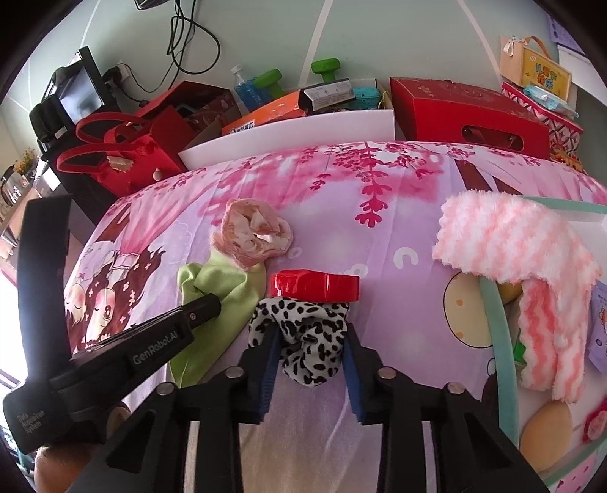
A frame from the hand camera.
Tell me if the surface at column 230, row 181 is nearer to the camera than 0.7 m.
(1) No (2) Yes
(2) Yes

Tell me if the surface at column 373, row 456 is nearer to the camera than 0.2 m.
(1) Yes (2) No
(1) Yes

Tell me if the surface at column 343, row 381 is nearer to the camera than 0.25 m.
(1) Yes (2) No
(1) Yes

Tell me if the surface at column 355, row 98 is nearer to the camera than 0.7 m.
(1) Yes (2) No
(1) Yes

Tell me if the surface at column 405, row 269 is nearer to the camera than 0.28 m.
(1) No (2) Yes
(2) Yes

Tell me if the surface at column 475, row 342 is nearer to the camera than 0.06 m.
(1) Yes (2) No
(2) No

